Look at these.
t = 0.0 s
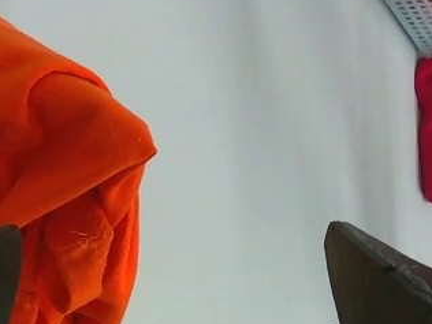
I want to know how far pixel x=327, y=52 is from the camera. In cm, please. 56.5 cm
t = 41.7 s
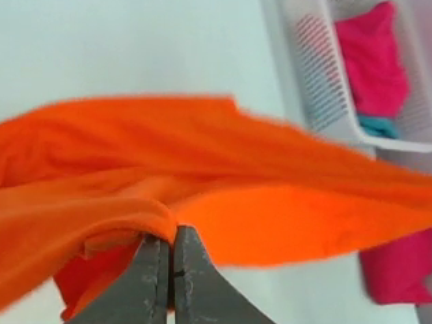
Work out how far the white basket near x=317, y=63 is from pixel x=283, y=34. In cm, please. 10.0 cm
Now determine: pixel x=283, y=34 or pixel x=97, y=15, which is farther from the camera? pixel x=283, y=34
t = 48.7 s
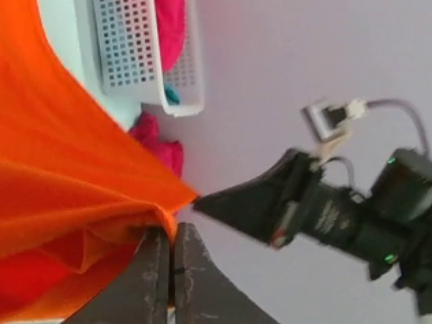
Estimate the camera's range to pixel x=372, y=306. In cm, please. 98.6 cm
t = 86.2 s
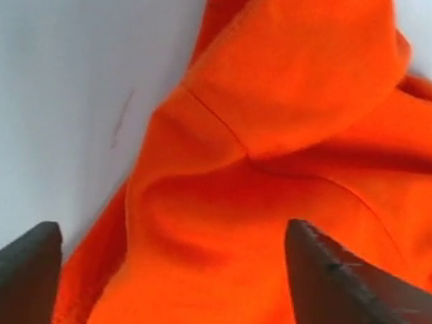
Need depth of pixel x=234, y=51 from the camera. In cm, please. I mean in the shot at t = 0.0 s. 45.0 cm
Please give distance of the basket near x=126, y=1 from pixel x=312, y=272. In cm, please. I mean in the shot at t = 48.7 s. 58.3 cm
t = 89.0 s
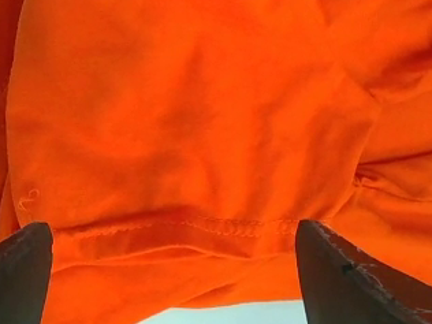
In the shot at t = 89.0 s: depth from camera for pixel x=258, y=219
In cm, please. 25.4 cm
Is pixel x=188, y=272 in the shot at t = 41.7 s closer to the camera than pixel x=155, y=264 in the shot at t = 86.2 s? yep
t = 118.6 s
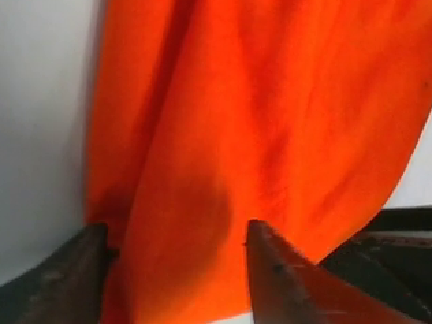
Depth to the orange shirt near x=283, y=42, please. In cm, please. 13.9 cm
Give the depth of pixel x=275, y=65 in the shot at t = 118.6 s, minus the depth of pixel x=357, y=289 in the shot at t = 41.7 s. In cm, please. -71.2 cm
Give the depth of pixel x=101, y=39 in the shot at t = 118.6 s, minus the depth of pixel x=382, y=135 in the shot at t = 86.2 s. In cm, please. -8.7 cm
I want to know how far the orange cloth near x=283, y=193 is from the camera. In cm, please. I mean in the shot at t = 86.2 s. 19.2 cm
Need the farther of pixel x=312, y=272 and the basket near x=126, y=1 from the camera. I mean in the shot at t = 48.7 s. pixel x=312, y=272
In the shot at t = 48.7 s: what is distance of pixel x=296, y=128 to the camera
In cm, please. 98.3 cm
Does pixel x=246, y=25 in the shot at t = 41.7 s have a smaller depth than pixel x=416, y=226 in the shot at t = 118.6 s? nope
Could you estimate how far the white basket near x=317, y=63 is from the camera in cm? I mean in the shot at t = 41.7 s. 88.3 cm
